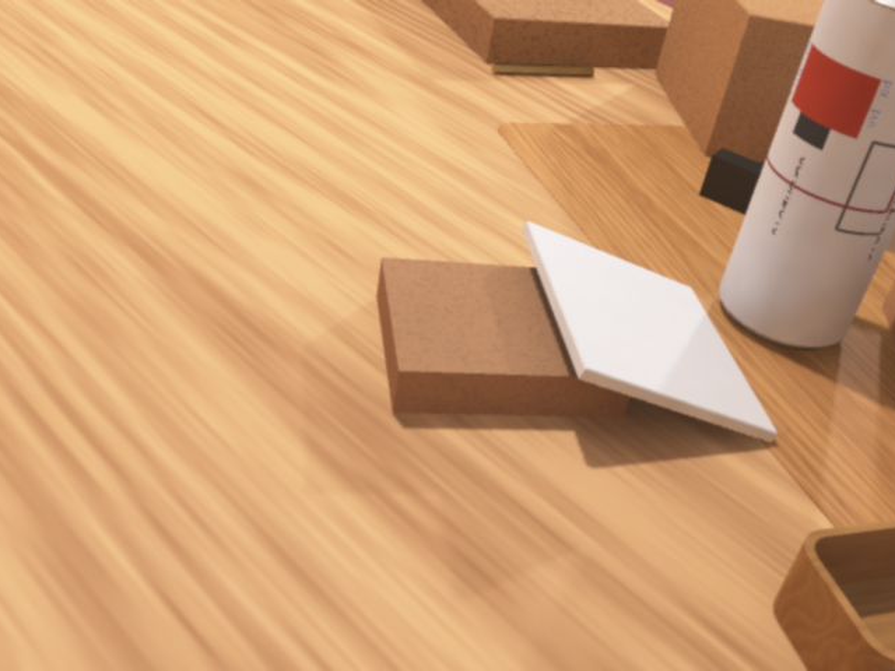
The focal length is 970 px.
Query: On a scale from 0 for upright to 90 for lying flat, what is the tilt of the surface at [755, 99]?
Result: 0°
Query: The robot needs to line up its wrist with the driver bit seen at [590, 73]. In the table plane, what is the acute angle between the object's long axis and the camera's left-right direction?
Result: 22°
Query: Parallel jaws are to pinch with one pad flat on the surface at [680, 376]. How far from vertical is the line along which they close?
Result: 18°
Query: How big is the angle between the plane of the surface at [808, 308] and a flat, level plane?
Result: 90°
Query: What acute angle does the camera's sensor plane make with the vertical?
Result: 35°
